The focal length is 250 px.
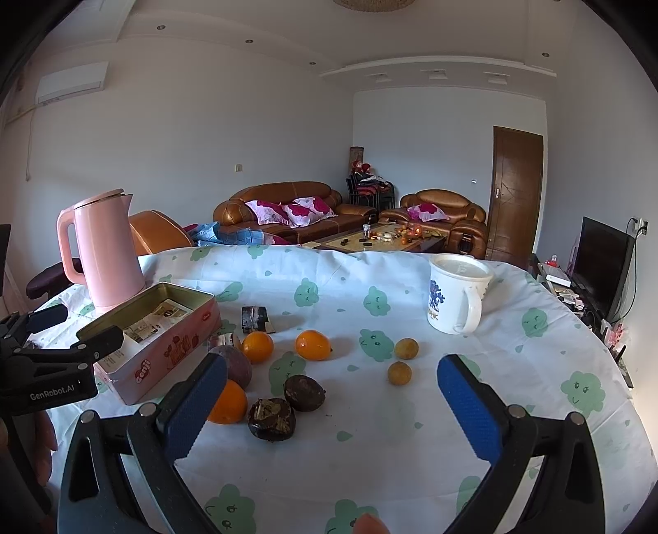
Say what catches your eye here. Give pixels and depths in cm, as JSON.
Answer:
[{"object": "tabletop", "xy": [370, 473], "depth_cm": 15.9}, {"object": "round orange citrus fruit", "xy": [313, 345], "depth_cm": 28.2}]

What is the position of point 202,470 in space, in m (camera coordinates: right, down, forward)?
(-0.109, 0.157, 0.147)

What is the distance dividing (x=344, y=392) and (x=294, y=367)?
0.068 meters

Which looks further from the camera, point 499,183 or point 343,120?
point 343,120

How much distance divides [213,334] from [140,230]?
130.2cm

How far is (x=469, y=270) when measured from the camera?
1.079 ft

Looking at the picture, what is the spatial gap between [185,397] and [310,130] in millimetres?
4167

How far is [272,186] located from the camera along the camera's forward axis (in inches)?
116.65

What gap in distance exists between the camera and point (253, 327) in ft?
1.071

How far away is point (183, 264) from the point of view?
481mm

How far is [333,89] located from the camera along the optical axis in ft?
11.533

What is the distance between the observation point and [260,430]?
179mm

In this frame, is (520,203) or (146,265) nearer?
(146,265)

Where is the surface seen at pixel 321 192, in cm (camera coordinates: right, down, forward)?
(-15.9, -133.4, 357.0)

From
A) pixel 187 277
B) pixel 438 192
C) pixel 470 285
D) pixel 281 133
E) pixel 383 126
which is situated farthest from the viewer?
pixel 383 126

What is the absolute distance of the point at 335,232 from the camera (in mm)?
2936

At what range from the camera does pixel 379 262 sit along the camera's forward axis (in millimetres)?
459

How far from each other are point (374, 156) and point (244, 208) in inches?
112.45
